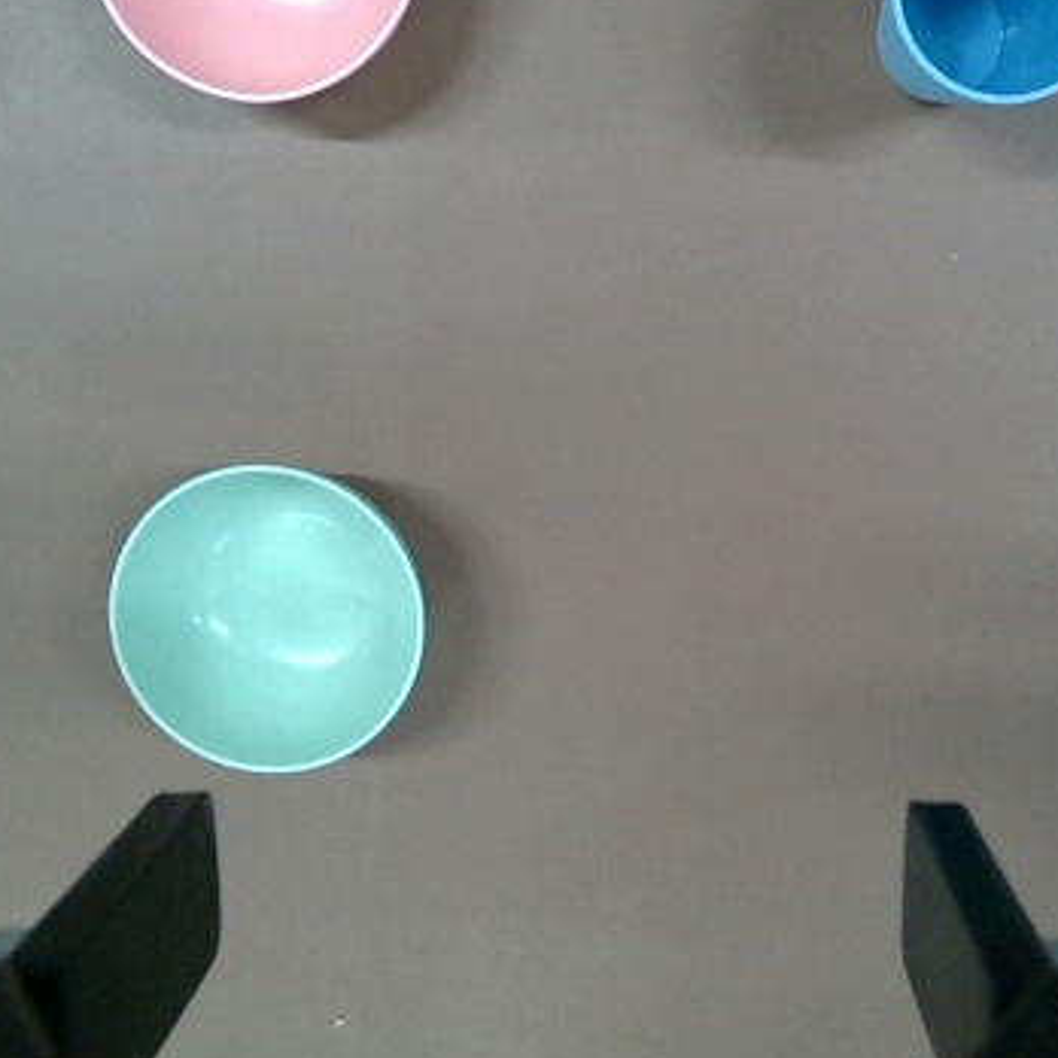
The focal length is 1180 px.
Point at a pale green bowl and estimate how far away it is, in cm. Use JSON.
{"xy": [269, 618], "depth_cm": 54.6}
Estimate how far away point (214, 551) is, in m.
0.533
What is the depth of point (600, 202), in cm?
52.7
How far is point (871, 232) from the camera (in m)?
0.526
